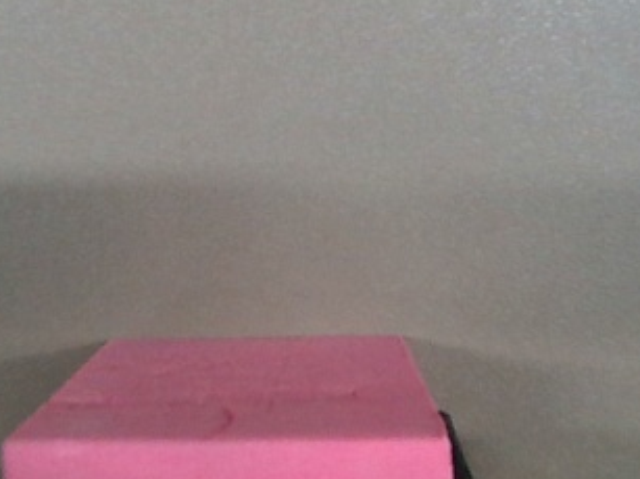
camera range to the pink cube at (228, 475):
10.8 centimeters
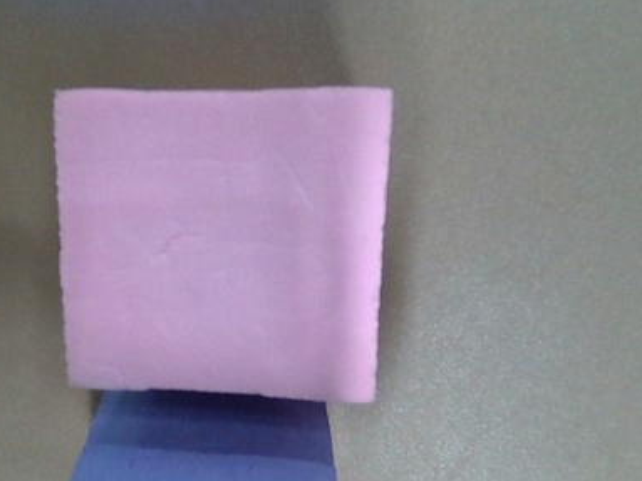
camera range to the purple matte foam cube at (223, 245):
12.0 centimeters
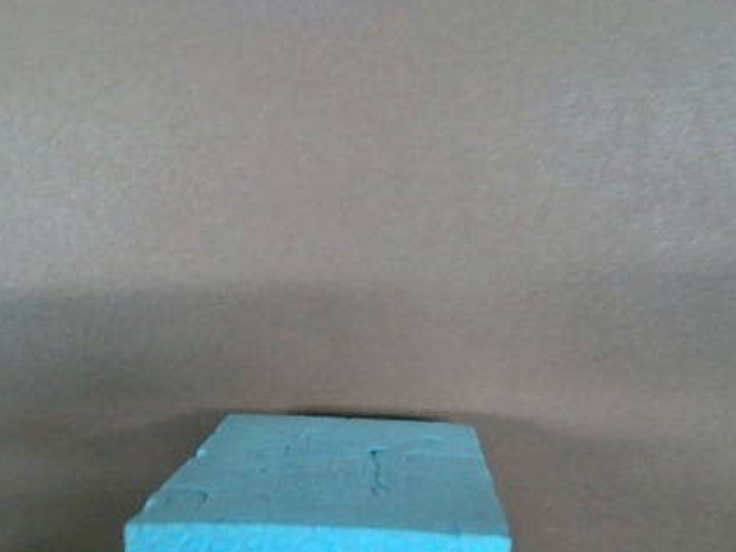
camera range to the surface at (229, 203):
17.8 centimeters
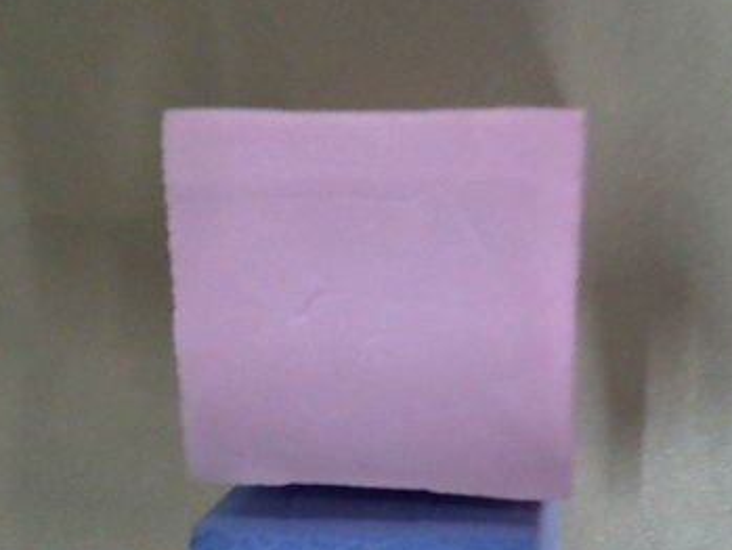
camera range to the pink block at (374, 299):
12.1 centimeters
